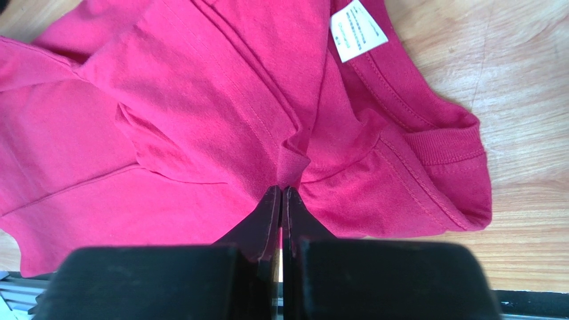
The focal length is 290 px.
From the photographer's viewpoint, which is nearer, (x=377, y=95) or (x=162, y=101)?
(x=377, y=95)

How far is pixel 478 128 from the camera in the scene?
0.15 m

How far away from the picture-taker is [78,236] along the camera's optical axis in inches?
15.20

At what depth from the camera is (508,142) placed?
5.97 inches

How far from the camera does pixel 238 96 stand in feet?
0.65

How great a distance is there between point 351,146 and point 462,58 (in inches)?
2.86

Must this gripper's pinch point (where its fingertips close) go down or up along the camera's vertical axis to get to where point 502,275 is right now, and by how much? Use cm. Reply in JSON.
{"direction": "down", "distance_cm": 5.6}

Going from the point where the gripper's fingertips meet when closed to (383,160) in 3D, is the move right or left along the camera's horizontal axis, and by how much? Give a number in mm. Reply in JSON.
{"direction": "right", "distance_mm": 61}

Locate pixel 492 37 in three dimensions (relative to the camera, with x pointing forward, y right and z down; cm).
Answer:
(13.9, 10.4, -6.0)

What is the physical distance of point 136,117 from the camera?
24.2 centimetres

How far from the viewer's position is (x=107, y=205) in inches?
13.02

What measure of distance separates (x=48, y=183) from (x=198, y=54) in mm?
316

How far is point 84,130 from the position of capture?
0.30m

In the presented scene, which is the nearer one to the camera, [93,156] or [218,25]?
[218,25]

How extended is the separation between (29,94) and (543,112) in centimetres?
44.7

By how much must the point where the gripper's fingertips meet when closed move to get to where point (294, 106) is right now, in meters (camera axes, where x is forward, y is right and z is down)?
(0.034, 0.009, -0.051)

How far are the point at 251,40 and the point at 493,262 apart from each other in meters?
0.21

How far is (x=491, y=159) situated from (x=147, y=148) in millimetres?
252

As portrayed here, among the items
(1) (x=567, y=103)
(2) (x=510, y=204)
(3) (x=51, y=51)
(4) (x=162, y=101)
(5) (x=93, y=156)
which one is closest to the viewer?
(1) (x=567, y=103)

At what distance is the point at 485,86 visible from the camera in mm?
147

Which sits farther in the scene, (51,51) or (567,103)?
(51,51)

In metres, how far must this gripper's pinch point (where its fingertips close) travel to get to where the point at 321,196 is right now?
0.05

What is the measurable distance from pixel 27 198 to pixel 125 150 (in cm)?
25.3

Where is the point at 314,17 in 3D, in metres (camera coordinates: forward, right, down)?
(0.162, 0.019, -0.080)

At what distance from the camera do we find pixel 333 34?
0.16m

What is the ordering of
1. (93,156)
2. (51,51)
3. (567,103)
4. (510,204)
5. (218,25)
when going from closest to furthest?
(567,103) < (510,204) < (218,25) < (51,51) < (93,156)

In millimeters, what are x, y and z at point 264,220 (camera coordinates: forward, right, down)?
(95, -5, 20)
